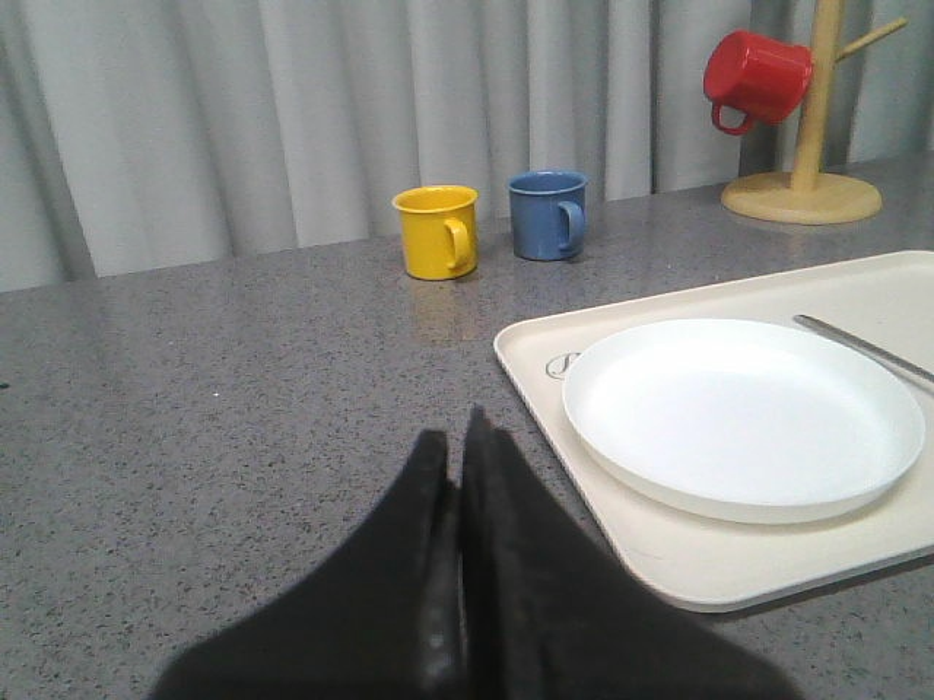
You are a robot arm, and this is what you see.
Please determine how far apart the white plate at column 745, row 422 and the wooden stand at column 806, row 196 are.
42 centimetres.
Any idea how wide the red cup is?
9 centimetres.
